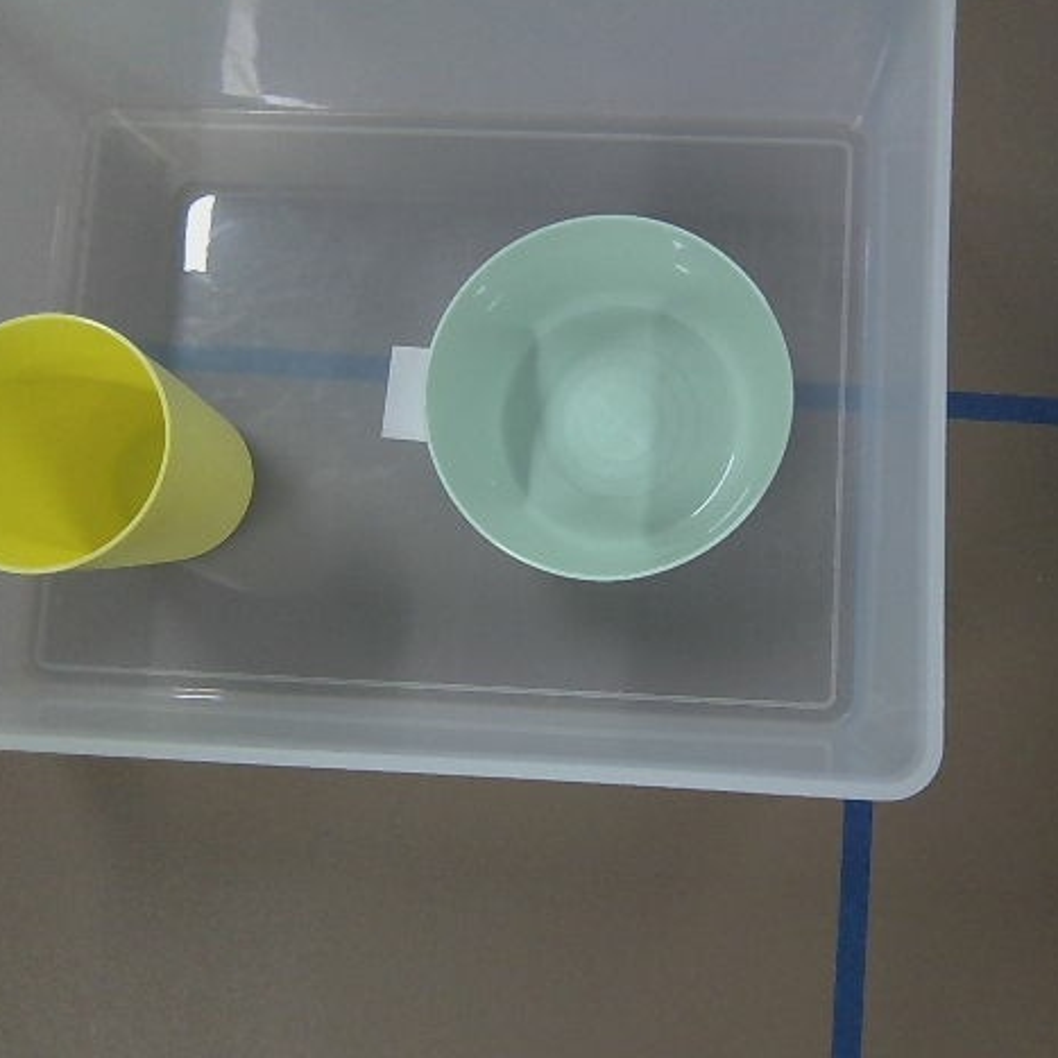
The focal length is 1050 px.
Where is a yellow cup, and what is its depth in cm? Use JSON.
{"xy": [75, 442], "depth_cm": 36.5}
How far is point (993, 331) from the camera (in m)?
0.384
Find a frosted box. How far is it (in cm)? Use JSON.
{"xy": [898, 651], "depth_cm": 30.8}
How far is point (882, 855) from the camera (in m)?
0.365
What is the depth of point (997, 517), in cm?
37.7
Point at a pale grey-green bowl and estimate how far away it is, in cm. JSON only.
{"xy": [615, 399], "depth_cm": 38.7}
